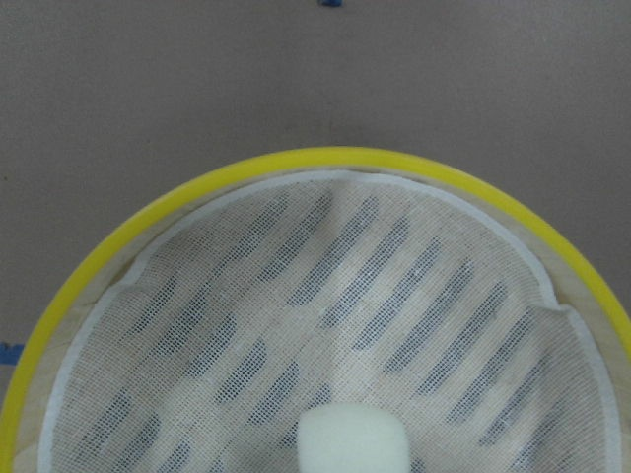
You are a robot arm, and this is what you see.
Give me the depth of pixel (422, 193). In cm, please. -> 17.1
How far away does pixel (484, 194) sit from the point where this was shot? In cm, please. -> 15.3
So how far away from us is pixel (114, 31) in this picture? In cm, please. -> 21.8
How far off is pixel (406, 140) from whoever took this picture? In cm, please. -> 21.6
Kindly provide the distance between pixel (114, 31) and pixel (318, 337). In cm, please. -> 17.3
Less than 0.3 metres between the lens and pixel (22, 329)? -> yep
